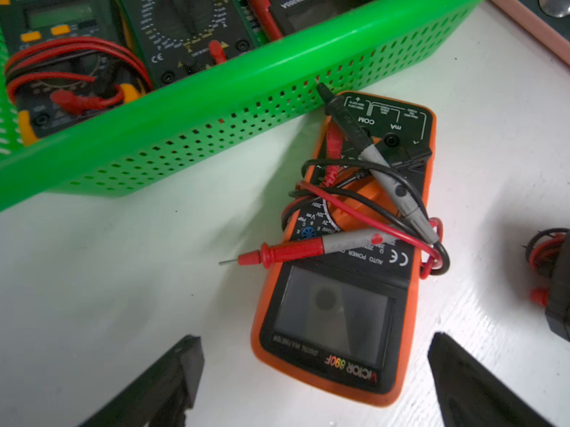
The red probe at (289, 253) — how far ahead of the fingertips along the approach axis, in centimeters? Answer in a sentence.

Along the gripper's pointing direction, the red probe at (289, 253) lies ahead of the fingertips by 3.9 centimeters.

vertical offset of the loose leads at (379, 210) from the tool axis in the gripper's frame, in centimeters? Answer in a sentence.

The TCP, moving up or down in gripper coordinates to center on the loose leads at (379, 210), needs to go 3.2 centimeters up.

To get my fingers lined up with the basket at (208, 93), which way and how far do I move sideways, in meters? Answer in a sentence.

Measured left/right from the fingertips, the basket at (208, 93) sits 0.042 meters left.

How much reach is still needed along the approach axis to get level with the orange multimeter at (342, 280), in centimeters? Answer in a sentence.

Along the gripper's pointing direction, the orange multimeter at (342, 280) lies ahead of the fingertips by 3.6 centimeters.

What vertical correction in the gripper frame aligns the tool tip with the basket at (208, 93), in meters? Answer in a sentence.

The TCP, moving up or down in the tool frame to center on the basket at (208, 93), needs to go 0.083 meters up.

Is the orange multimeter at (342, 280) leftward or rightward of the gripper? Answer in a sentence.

Relative to my fingers, the orange multimeter at (342, 280) is on my right.

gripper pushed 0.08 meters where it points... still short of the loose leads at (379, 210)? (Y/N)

N

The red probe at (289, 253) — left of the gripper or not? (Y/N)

Y

